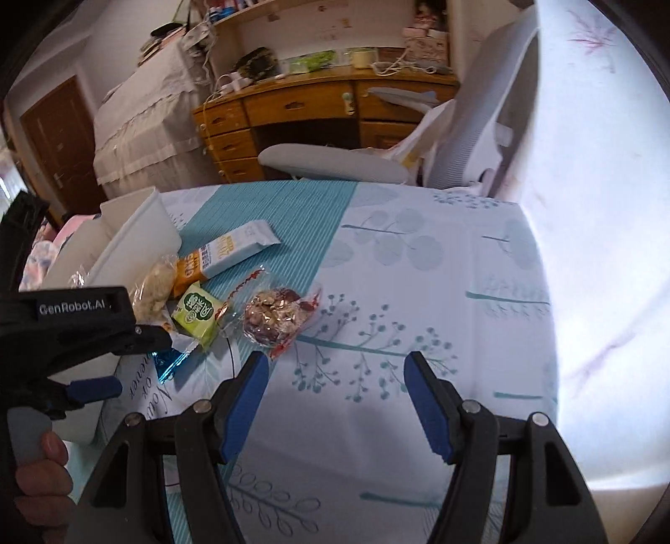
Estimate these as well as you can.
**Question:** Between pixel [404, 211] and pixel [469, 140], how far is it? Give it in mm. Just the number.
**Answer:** 182

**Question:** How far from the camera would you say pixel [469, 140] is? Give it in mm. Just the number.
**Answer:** 294

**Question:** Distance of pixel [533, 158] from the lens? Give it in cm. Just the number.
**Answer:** 20.3

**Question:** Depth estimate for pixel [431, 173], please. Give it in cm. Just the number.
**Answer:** 39.0

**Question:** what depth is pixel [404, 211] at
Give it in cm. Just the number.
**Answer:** 26.7

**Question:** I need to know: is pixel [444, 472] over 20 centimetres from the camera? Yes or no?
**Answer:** no

